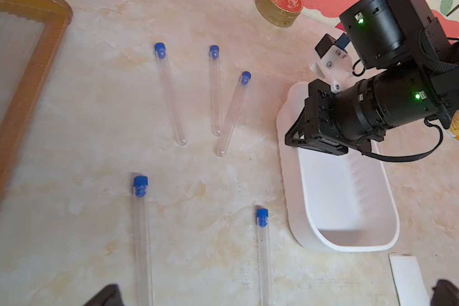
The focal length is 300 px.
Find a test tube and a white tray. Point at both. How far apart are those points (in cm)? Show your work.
Test tube: at (165, 74), depth ~ 45.2 cm
White tray: at (342, 215), depth ~ 47.1 cm
Offset across the image ~ 33.6 cm
Depth offset = 47.1 - 45.2 = 1.9 cm
Total distance = sqrt(offset across the image**2 + depth offset**2) = sqrt(33.6**2 + 1.9**2) = 33.7 cm
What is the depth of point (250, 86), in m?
0.52
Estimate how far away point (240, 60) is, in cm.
54.2
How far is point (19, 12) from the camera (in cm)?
38.5
